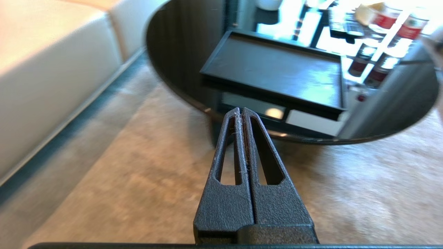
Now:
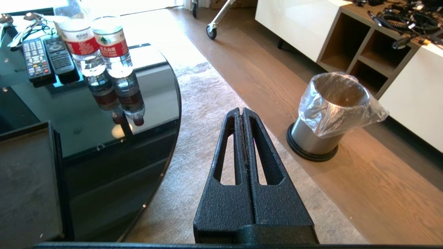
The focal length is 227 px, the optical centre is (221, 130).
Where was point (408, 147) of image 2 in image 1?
out of view
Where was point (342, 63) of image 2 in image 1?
hidden
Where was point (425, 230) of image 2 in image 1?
out of view
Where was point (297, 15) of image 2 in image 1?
hidden
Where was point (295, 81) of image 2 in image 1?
hidden
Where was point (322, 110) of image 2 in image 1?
hidden
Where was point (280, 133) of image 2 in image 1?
hidden
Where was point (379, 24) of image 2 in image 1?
out of view
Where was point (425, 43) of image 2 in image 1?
out of view
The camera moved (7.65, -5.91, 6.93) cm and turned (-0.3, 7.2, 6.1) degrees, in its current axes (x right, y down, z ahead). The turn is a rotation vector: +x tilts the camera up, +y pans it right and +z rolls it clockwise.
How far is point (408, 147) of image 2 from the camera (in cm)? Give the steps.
Match in image 1: out of view, so can't triangulate
Estimated depth: about 104.0 cm
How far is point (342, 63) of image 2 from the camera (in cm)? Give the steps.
Match in image 1: hidden, so can't triangulate
Estimated depth: about 121.5 cm
